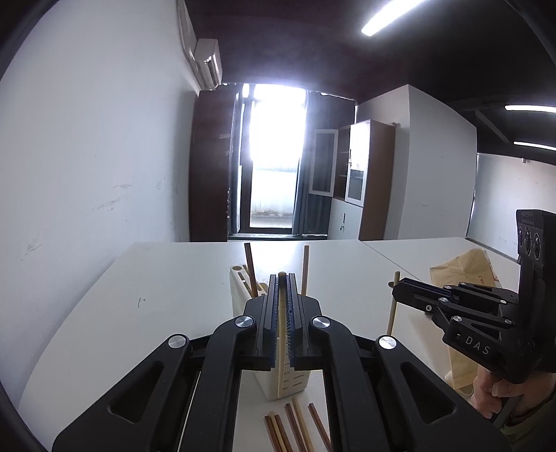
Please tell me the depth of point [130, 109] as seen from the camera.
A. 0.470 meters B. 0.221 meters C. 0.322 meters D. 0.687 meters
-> D.
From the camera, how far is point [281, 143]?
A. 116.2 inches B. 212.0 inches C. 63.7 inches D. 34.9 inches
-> A.
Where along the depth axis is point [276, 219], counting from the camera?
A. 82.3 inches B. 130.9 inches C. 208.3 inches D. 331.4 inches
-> B.
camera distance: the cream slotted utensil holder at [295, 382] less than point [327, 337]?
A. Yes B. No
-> B.
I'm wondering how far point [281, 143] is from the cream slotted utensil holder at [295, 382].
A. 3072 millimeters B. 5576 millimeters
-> A.
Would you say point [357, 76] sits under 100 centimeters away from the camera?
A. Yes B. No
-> B.
